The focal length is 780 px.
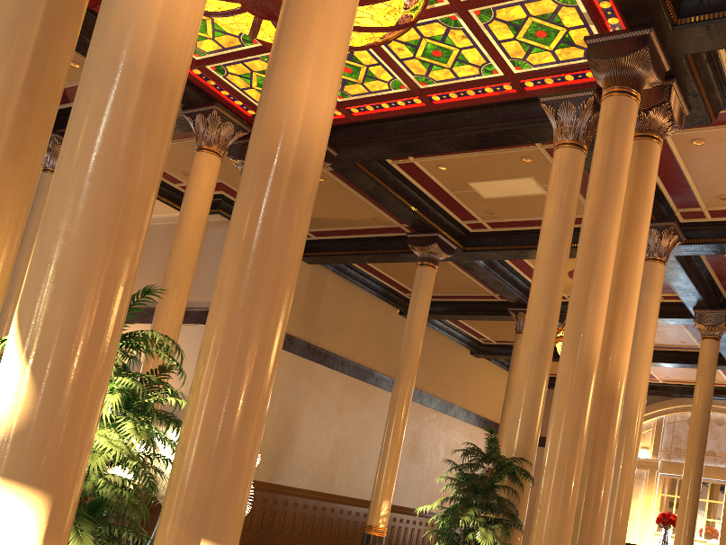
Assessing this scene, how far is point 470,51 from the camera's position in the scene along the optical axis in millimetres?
8844

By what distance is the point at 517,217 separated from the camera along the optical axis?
12849 mm

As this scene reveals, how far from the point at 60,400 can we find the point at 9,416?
0.16m

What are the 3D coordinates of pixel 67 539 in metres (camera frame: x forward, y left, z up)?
(2.77, 1.02, -0.94)

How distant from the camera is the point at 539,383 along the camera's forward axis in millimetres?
7754

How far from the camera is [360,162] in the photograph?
1144 centimetres

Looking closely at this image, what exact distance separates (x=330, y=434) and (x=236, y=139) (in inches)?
320

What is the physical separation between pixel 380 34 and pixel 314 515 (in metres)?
11.3

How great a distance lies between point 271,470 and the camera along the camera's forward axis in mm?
15712

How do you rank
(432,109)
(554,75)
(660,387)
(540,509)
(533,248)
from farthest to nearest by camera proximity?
(660,387) > (533,248) > (432,109) > (554,75) > (540,509)

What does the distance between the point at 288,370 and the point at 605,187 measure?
10.2m

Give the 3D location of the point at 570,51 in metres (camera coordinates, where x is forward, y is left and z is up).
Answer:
(8.41, -2.15, 2.29)

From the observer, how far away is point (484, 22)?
832 cm

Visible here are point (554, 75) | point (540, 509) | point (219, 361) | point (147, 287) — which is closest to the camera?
point (219, 361)

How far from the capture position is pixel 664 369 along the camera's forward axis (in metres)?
20.5

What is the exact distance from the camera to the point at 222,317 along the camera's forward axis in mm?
3502

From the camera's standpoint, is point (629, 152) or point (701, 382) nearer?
point (629, 152)

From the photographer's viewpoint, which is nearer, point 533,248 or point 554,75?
point 554,75

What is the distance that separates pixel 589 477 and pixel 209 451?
15.7 feet

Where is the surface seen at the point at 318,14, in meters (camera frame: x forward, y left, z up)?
(3.90, 0.21, 1.17)

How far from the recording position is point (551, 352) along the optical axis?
7.90m

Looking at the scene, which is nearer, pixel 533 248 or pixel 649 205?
pixel 649 205

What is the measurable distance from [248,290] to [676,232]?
29.9 ft
